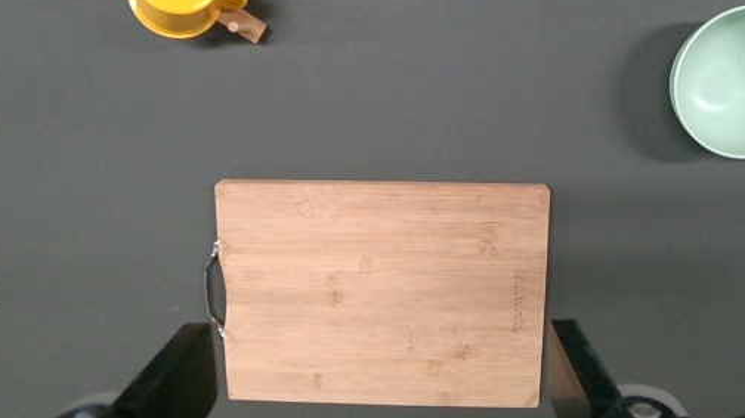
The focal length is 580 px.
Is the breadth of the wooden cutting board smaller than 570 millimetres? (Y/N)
Y
